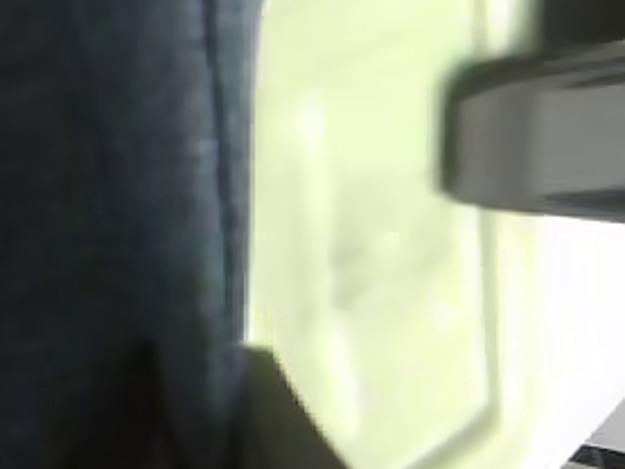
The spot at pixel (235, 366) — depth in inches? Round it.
4 inches

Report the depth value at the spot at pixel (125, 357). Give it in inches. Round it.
4 inches

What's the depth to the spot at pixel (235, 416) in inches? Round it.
4 inches

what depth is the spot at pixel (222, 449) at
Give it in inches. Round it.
4 inches

